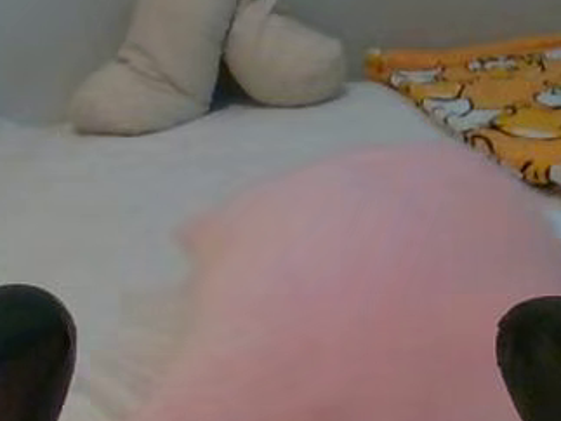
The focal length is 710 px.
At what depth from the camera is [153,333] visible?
594mm

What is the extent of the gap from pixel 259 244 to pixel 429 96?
34.07 inches

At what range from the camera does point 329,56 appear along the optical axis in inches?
49.51

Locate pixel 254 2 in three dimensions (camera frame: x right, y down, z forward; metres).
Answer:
(-0.046, -0.351, 1.256)

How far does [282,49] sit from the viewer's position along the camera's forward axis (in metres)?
1.24

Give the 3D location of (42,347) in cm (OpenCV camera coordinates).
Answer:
(-3.2, 1.8, 9.3)

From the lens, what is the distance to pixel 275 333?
13.46 inches

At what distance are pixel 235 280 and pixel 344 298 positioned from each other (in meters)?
0.06

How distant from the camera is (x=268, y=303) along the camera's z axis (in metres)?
0.35

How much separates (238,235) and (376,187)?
4.17 inches

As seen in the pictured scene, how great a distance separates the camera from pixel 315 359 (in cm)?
33.6

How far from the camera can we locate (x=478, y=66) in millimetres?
1352

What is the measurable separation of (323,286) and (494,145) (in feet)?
2.00

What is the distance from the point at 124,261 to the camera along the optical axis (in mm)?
736

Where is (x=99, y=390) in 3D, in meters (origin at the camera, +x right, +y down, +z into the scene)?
(-0.134, 0.134, 0.518)

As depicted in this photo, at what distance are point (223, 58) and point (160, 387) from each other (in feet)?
3.47

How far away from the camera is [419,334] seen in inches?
12.69
